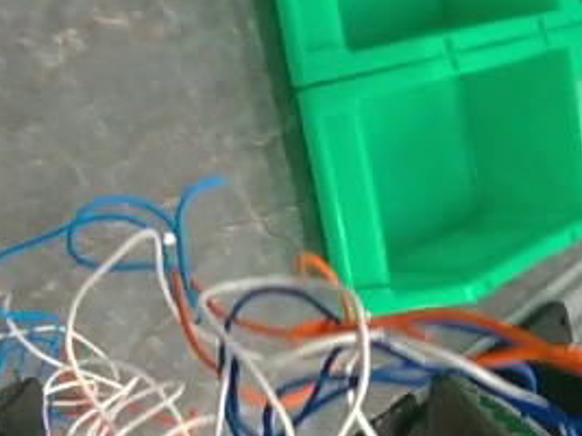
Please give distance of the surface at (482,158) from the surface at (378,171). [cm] about 9.1 centimeters
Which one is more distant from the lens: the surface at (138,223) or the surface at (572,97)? the surface at (572,97)
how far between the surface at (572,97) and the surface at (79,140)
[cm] about 29.3 centimeters
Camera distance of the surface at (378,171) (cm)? about 50.6 centimeters
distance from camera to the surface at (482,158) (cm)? about 56.0 centimeters
